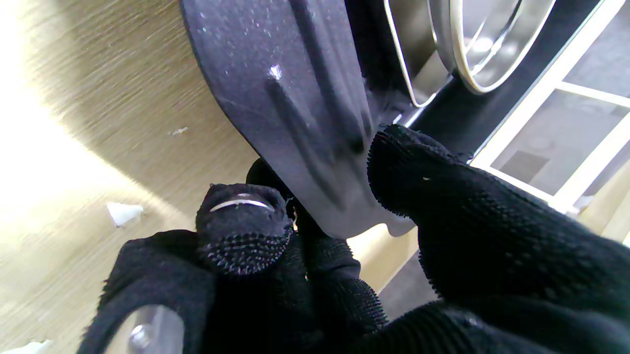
What's the camera's distance to the spot at (x=160, y=34)?
[A] 9.3 cm
[B] 13.6 cm
[C] 19.8 cm
Answer: A
Calculate the distance from the spot at (x=19, y=122) to the spot at (x=160, y=34).
[A] 5.1 cm
[B] 1.4 cm
[C] 2.7 cm
Answer: A
i need the depth for the spot at (x=593, y=158)
[A] 44.9 cm
[B] 13.1 cm
[C] 24.3 cm
Answer: A
please estimate depth for the spot at (x=91, y=41)
[A] 5.3 cm
[B] 8.3 cm
Answer: B
